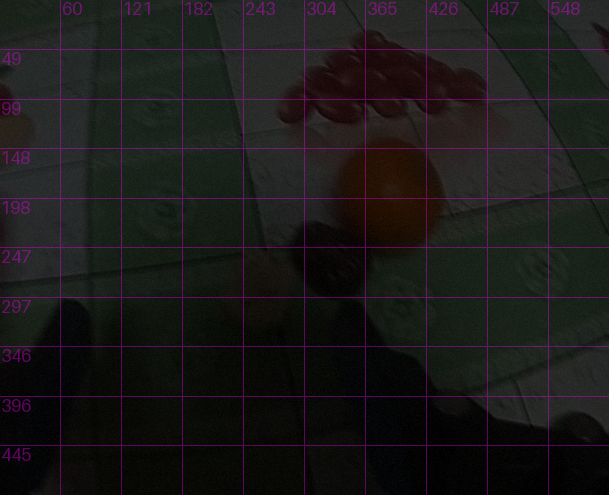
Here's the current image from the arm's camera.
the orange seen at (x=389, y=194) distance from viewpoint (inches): 5.3
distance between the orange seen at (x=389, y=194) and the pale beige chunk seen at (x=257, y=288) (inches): 1.8
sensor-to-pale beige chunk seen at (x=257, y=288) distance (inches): 5.3
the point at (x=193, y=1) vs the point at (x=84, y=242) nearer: point at (x=84, y=242)
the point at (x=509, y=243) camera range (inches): 6.3
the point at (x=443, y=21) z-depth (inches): 8.5
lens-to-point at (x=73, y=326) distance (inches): 3.9
